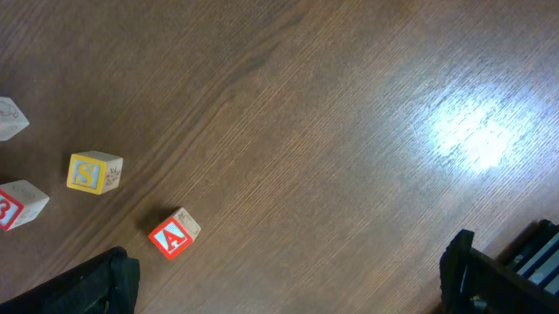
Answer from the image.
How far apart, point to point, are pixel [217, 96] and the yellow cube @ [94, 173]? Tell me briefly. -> The distance is about 5.0 inches.
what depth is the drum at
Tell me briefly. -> I don't see any drum in this image.
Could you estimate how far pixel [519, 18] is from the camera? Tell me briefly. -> 11.1 inches from the camera.
